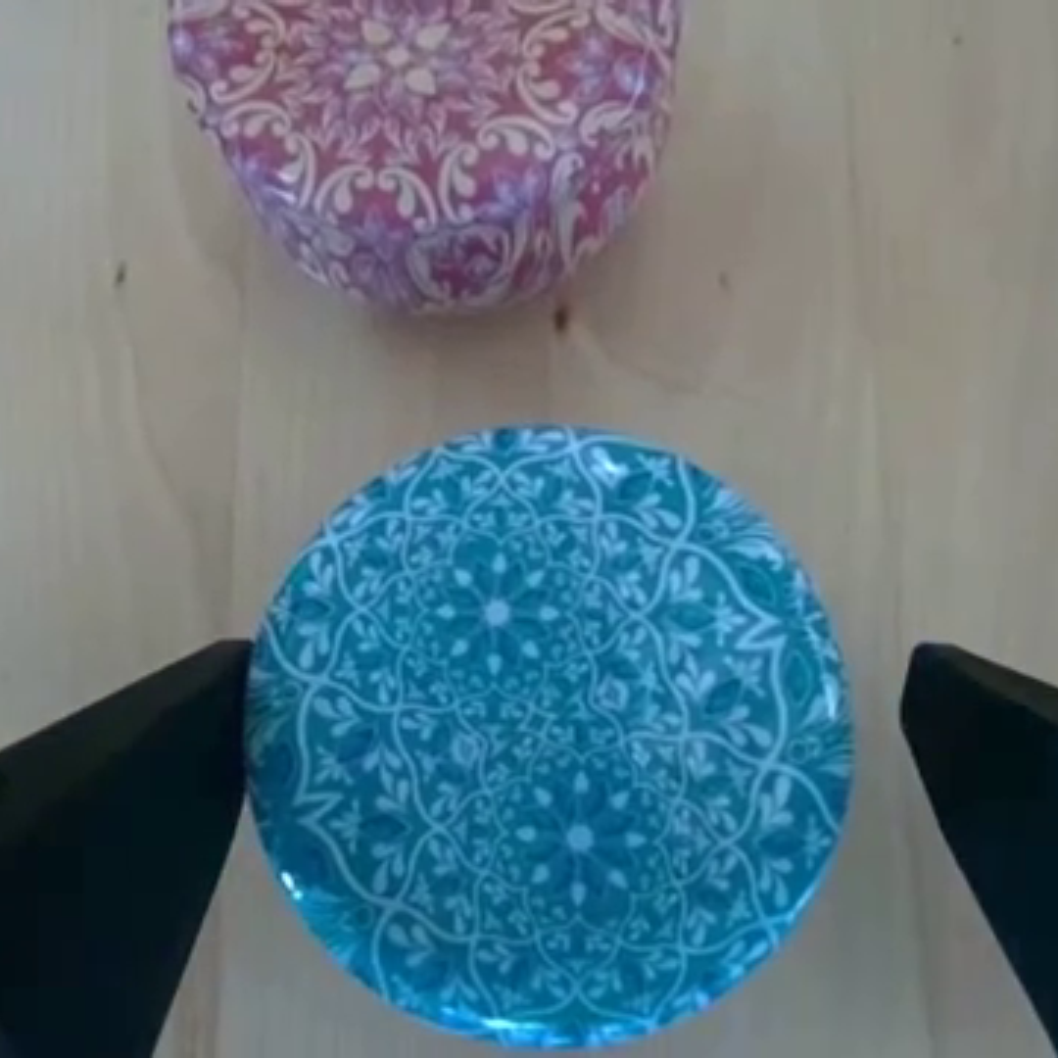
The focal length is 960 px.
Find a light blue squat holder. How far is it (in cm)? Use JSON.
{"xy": [553, 739], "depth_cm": 9.4}
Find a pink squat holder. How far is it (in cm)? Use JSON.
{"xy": [427, 133], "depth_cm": 10.6}
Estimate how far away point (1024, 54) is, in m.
0.147
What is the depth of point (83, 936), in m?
0.071
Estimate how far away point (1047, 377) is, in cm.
13.7
